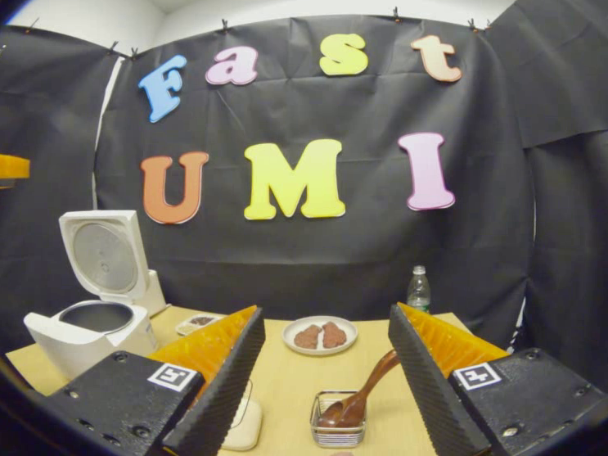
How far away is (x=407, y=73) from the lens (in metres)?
0.787

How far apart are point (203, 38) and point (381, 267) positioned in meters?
1.394

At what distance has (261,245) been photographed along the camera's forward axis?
2.886 ft

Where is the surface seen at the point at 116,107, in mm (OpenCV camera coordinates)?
(-933, -626, 885)

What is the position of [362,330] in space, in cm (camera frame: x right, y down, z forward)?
(16.2, 33.5, 67.9)

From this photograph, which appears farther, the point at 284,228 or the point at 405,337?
the point at 284,228

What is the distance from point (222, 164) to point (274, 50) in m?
0.618

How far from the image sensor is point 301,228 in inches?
33.95

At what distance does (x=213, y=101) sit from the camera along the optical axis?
0.880 metres

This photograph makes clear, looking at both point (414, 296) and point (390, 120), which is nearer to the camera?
point (414, 296)

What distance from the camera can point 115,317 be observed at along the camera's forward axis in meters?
0.419

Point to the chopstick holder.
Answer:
(336, 421)

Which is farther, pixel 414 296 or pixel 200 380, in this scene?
pixel 414 296

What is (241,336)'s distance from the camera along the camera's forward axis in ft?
0.381

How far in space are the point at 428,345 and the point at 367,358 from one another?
531 mm

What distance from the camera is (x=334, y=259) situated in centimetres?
83.8

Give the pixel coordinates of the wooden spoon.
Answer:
(362,396)

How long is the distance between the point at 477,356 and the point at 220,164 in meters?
0.954

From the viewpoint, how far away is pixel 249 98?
890mm
